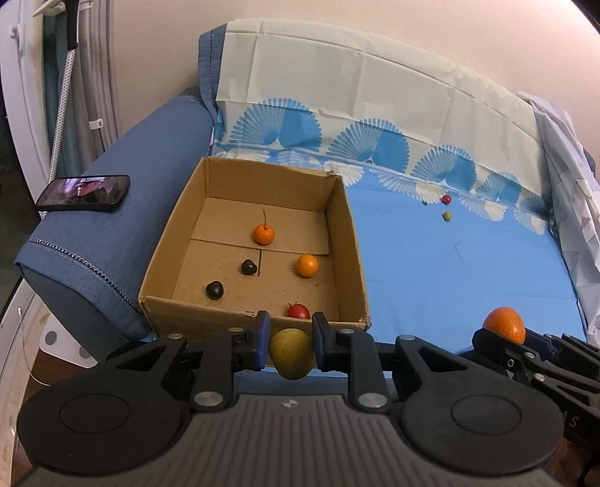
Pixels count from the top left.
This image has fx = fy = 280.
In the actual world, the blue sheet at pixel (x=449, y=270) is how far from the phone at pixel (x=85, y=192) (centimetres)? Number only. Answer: 74.3
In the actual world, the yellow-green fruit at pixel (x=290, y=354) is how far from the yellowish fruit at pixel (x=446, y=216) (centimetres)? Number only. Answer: 76.8
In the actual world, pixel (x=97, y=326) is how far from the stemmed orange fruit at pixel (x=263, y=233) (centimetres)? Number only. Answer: 32.2
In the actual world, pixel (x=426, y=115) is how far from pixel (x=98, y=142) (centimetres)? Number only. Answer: 107.3
